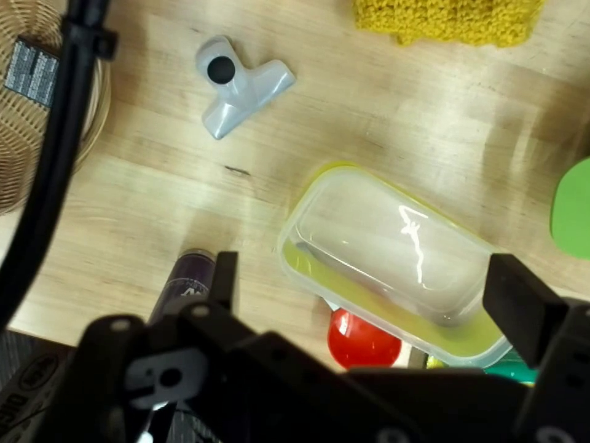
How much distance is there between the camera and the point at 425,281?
467 millimetres

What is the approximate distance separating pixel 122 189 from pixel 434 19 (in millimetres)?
305

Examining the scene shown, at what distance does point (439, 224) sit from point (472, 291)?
84 mm

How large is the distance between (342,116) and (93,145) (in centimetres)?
22.9

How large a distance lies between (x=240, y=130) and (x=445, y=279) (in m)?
0.255

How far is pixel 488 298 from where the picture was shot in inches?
6.39

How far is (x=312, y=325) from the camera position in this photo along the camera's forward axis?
494mm

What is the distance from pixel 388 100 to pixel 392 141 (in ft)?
0.121

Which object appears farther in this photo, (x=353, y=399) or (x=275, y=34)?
(x=275, y=34)

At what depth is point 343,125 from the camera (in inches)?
16.10

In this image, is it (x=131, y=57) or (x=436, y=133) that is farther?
(x=436, y=133)

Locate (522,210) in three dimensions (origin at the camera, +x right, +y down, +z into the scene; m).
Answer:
(0.220, -0.010, 0.443)

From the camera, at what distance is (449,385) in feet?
0.305

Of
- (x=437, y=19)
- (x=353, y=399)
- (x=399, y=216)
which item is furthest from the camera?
(x=399, y=216)

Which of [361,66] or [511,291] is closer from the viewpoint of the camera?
[511,291]

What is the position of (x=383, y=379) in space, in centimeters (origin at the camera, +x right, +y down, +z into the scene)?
(1.8, 3.3, 9.4)

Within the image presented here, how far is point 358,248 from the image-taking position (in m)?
0.452

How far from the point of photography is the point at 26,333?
0.495 m

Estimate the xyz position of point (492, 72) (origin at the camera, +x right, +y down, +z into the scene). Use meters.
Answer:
(0.170, -0.128, 0.394)

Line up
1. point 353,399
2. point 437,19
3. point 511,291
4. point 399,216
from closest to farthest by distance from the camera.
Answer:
point 353,399 < point 511,291 < point 437,19 < point 399,216

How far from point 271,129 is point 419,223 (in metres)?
0.169

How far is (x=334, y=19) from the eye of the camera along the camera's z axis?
1.231 ft

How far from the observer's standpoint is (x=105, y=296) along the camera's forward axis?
0.477 metres
